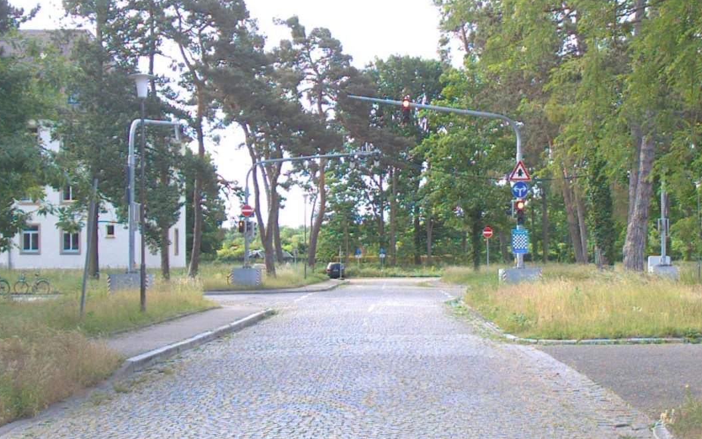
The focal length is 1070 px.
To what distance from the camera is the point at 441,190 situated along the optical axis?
70090mm

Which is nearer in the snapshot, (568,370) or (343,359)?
(568,370)

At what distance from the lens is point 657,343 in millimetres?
18842

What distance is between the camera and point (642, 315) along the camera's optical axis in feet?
68.8

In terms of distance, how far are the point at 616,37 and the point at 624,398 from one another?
153 inches

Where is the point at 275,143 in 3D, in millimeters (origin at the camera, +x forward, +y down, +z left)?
(59426, -3990, 4141)

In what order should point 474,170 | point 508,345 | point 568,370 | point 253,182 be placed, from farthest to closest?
point 474,170 → point 253,182 → point 508,345 → point 568,370

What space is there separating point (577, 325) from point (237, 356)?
7123 mm

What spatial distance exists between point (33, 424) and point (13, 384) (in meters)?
0.64

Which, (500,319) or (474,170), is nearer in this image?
(500,319)

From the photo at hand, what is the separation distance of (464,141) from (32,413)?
56680 mm

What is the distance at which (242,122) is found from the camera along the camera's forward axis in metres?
58.2

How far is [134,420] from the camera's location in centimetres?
1065

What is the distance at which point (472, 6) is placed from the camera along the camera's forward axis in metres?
11.1

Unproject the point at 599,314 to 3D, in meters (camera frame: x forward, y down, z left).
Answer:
(20.61, 1.77, -4.85)

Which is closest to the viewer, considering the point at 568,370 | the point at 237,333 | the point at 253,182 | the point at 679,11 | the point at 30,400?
the point at 679,11

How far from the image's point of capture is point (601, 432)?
9.70 meters

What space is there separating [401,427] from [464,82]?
60135mm

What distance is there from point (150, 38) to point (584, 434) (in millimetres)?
47018

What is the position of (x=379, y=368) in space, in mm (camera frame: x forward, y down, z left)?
(14693, 1958, -387)

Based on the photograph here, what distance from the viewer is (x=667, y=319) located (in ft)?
67.6

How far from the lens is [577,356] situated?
16.8 metres
